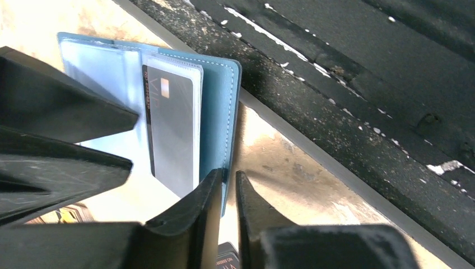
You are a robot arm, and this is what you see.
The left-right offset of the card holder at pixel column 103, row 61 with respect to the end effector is 8.7 cm to the left.
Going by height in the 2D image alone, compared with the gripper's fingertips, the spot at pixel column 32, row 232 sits lower.
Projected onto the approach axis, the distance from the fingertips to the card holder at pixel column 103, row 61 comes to 6.8 cm.
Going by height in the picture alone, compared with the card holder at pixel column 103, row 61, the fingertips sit lower.
